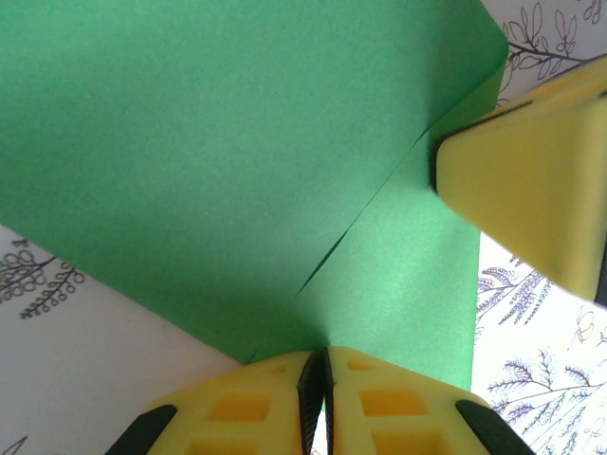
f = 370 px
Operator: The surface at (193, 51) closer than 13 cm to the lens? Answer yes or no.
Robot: Yes.
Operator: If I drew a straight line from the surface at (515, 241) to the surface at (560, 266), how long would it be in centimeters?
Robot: 0.9 cm.
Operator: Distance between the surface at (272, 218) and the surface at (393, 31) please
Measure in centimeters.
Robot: 4.7 cm.
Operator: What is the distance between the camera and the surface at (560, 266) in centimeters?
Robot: 6.4 cm.
